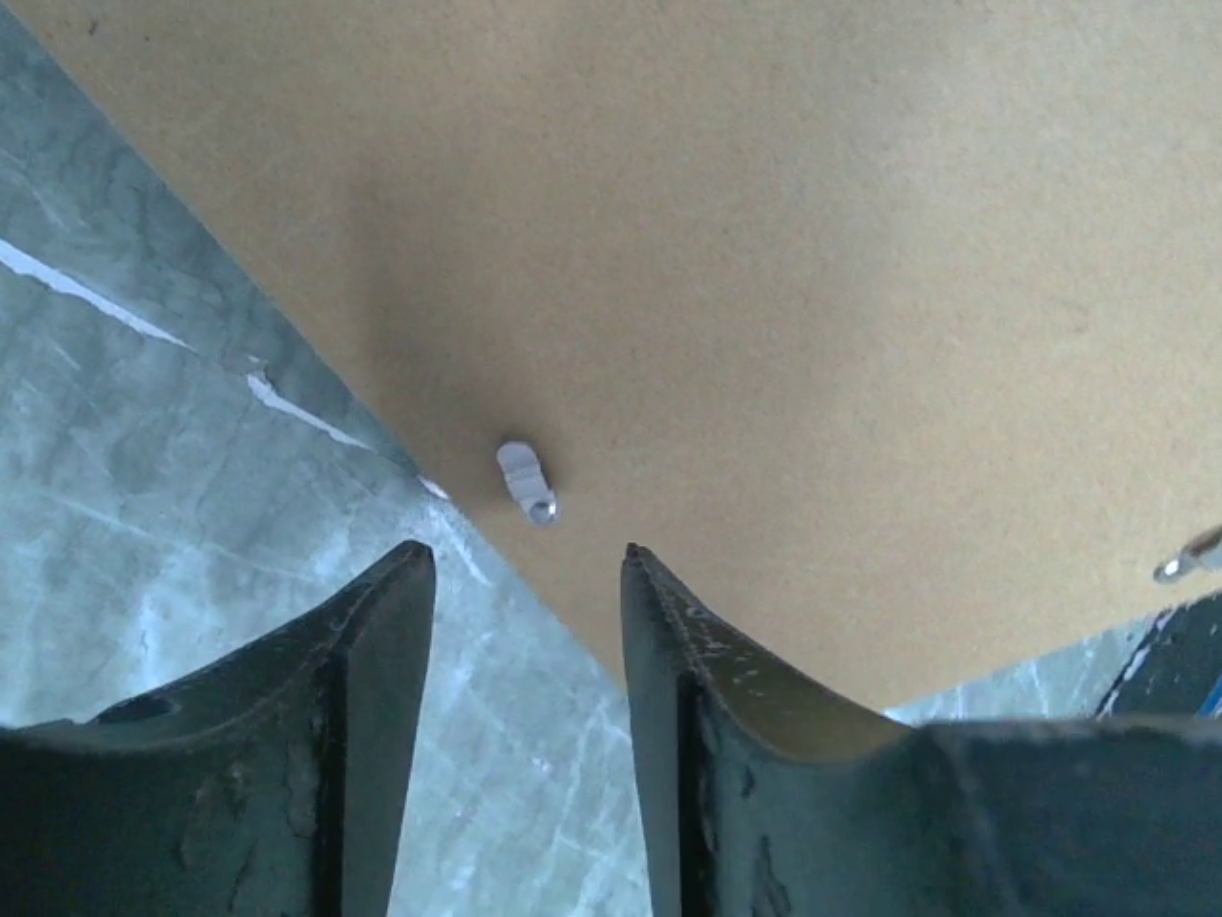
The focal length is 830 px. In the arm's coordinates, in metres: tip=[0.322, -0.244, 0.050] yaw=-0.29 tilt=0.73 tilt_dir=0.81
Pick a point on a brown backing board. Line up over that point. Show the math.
Brown backing board: at (888, 276)
Where the gripper would land: (475, 512)
Error right in the picture: about 0.064 m
Error up in the picture: about 0.050 m
Picture right, in the arm's axes = (cos(yaw), sin(yaw)) = (cos(-0.29), sin(-0.29)) = (0.958, -0.286)
Picture up, in the arm's axes = (-sin(yaw), cos(yaw)) = (0.286, 0.958)
Move = error right * picture right + error up * picture up = 0.064 * (0.958, -0.286) + 0.050 * (0.286, 0.958) = (0.076, 0.030) m
Target = tip + move = (0.322, -0.244) + (0.076, 0.030) = (0.398, -0.214) m
Distance to move = sqrt(0.076^2 + 0.030^2) = 0.082 m
Lined up to begin with (within 0.02 m)? 0.082 >= 0.02, so no
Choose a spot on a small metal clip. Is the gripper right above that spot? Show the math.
Small metal clip: at (516, 457)
Where the gripper would land: (475, 512)
Error right in the picture: about 0.005 m
Error up in the picture: about 0.014 m
Picture right, in the arm's axes = (cos(yaw), sin(yaw)) = (cos(-0.29), sin(-0.29)) = (0.958, -0.286)
Picture up, in the arm's axes = (-sin(yaw), cos(yaw)) = (0.286, 0.958)
Move = error right * picture right + error up * picture up = 0.005 * (0.958, -0.286) + 0.014 * (0.286, 0.958) = (0.009, 0.012) m
Target = tip + move = (0.322, -0.244) + (0.009, 0.012) = (0.331, -0.232) m
Distance to move = sqrt(0.009^2 + 0.012^2) = 0.015 m
Lined up (within 0.02 m)? 0.015 < 0.02, so yes
